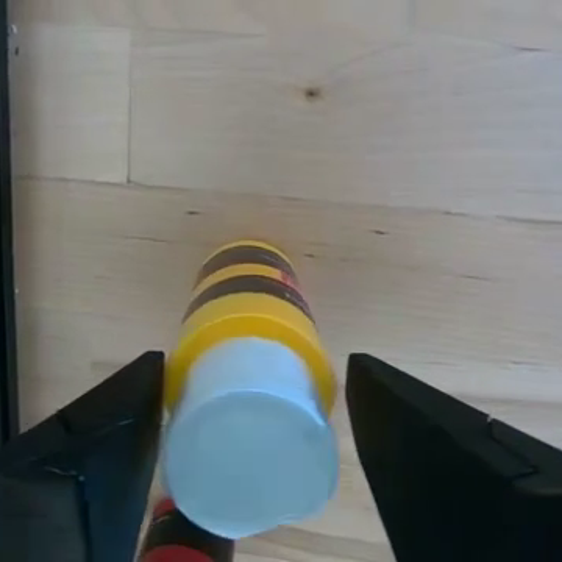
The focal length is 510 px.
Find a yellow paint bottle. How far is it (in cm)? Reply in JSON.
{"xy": [250, 455], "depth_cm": 8.0}
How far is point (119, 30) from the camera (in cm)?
15.4
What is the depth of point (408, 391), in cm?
8.3
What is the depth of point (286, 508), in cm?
8.2
